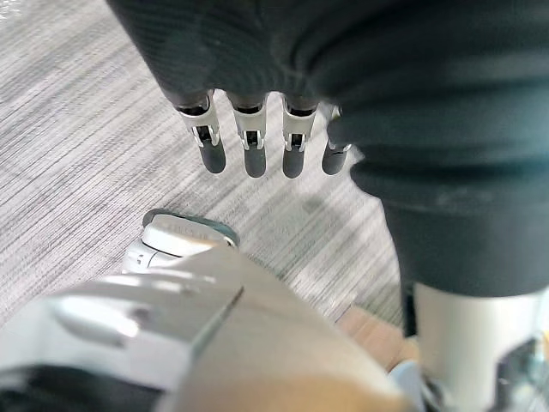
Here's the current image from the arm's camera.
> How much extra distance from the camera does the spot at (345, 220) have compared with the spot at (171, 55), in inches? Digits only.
20.4
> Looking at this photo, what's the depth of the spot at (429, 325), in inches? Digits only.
2.3
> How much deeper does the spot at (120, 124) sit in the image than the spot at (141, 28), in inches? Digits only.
16.5
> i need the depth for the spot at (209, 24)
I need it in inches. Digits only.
2.5
